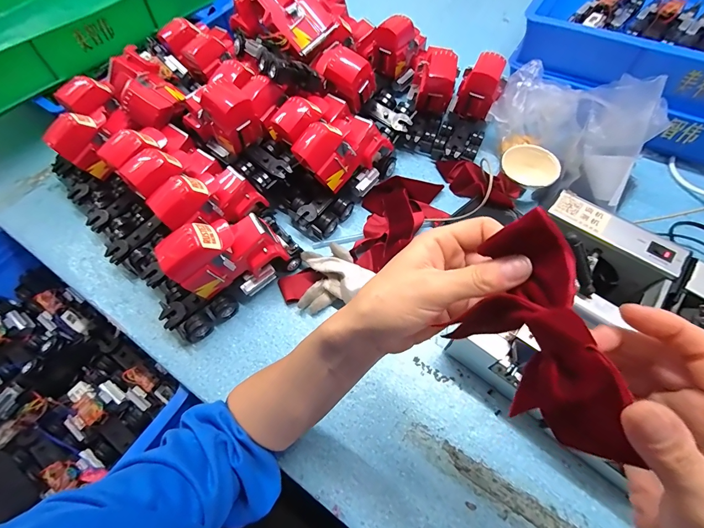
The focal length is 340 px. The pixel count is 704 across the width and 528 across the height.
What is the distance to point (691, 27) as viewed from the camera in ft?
1.749

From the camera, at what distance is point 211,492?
0.826 ft

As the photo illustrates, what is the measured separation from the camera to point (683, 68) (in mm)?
457

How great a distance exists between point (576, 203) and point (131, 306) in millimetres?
561

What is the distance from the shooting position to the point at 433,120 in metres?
0.580

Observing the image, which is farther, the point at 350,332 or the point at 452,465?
the point at 452,465

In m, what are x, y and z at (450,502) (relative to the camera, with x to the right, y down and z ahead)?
(0.102, 0.247, 0.348)

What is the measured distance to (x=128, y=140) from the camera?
1.531 feet

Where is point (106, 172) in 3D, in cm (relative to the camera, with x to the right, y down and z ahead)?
(-38.5, -14.4, 52.7)

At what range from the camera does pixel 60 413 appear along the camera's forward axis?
49.0 centimetres

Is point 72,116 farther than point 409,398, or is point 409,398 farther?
point 72,116

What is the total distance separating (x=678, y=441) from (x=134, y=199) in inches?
24.52

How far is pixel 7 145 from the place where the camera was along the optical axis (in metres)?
0.660

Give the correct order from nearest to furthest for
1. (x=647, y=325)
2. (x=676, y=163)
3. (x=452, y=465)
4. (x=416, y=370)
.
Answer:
(x=647, y=325) → (x=452, y=465) → (x=416, y=370) → (x=676, y=163)

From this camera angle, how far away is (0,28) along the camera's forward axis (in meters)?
0.701

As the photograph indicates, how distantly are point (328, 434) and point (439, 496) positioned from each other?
0.132m

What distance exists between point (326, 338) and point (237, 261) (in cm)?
22.5

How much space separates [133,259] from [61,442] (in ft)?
0.961

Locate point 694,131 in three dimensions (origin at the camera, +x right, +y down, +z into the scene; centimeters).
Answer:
(51.1, -19.8, 50.0)

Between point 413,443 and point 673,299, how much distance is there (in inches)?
11.19

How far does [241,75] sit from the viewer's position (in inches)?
20.52

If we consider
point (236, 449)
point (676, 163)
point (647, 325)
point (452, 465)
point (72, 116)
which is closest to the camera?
point (647, 325)
